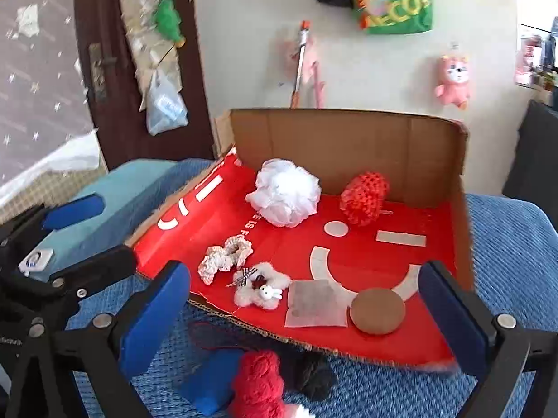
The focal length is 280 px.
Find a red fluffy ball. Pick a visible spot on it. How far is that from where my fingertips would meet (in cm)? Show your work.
Where the fingertips would meet: at (305, 259), depth ≈ 12.9 cm
Red fluffy ball: at (364, 196), depth ≈ 34.6 cm
Ahead = object depth - fingertip depth = 34.6 - 12.9 = 21.7 cm
Right of the fingertips ≈ 7.6 cm
Down from the fingertips ≈ -1.9 cm
Straight-line distance = √(ahead² + right² + down²) = √(21.7² + 7.6² + (-1.9)²) = 23.1 cm
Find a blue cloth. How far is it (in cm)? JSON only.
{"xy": [379, 410], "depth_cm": 16.1}
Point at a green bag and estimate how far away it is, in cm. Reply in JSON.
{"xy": [399, 6], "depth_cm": 89.9}
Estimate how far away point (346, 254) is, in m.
0.32
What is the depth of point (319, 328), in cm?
23.7
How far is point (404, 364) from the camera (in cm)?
16.1
